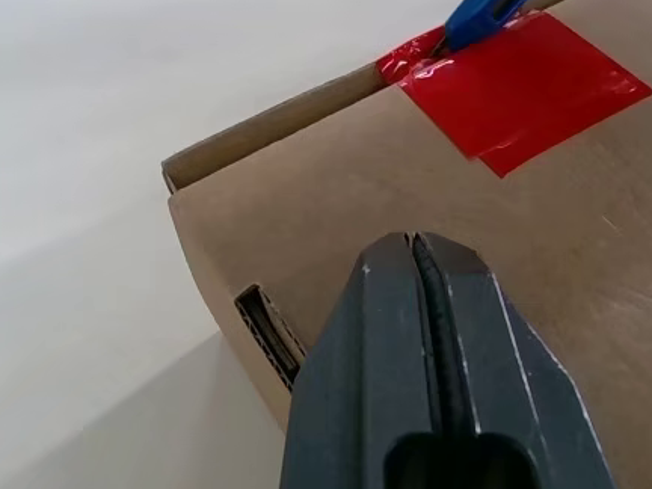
Query: Length of the straight line joining point (507, 260) and point (554, 162), in centimeters? Answer in JSON.
Result: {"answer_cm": 2.7}
Query: Now find how far point (649, 332) is from point (270, 171). Give it in centimeters. Answer in JSON.
Result: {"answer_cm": 7.5}
Query: which one closer to camera, point (649, 332) or point (593, 136)? Answer in JSON.
Result: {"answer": "point (649, 332)"}
Query: Tell me the distance from the camera to point (270, 171). Give it in centimeters. Answer in JSON.
Result: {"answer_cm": 12.0}
Query: Point (212, 442) or point (554, 162): which one is farther away from the camera? Answer in JSON.
Result: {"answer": "point (212, 442)"}
Query: Compute the depth of point (196, 168) in camera coordinates. Give it in centimeters. Answer in JSON.
Result: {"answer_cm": 12.4}
Query: how far is it point (212, 442) to point (196, 168)
Give it in centimeters. Answer in JSON.
Result: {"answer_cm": 6.6}
